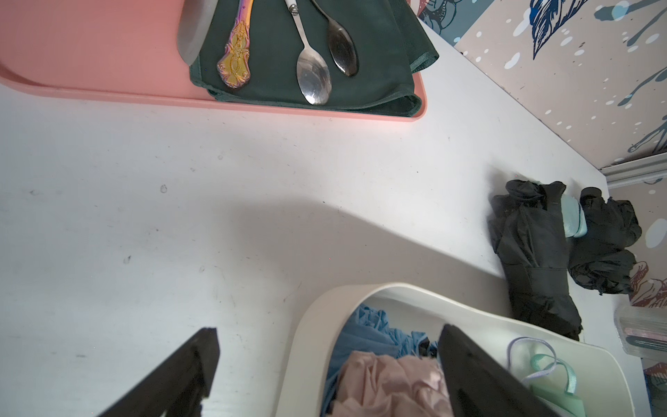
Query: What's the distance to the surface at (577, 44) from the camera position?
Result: 15.4 in
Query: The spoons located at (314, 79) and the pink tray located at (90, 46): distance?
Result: 6.6 in
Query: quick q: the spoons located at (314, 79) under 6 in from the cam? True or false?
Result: false
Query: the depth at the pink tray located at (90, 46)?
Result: 6.4 in
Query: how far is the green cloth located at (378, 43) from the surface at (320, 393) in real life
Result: 12.4 in
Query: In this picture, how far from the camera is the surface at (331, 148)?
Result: 9.3 in
